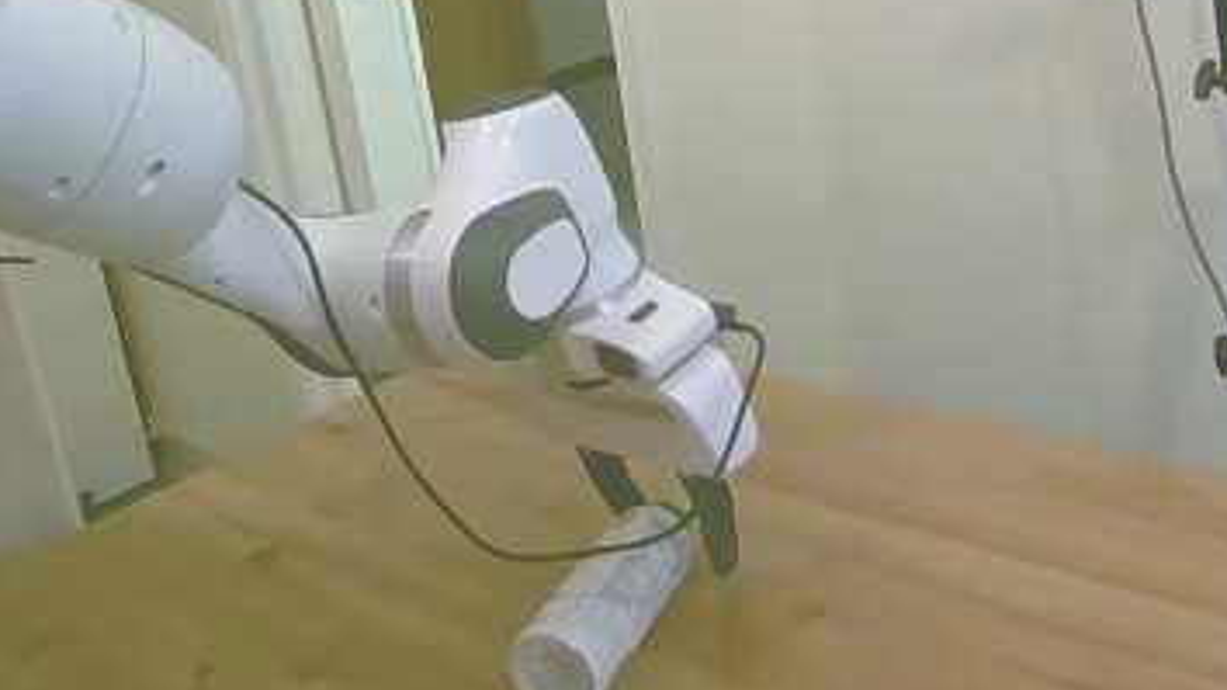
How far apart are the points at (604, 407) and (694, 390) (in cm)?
9.4
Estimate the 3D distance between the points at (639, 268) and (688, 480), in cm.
14.0
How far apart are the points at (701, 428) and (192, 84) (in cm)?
37.0
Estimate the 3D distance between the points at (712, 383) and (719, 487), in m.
0.093
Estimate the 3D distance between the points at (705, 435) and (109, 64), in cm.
41.1
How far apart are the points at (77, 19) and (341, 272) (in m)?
0.265
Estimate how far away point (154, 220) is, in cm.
57.4
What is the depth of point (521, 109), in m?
0.795
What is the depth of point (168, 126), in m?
0.562
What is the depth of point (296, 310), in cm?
77.5
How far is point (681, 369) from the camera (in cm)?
82.1
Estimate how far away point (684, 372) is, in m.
0.819
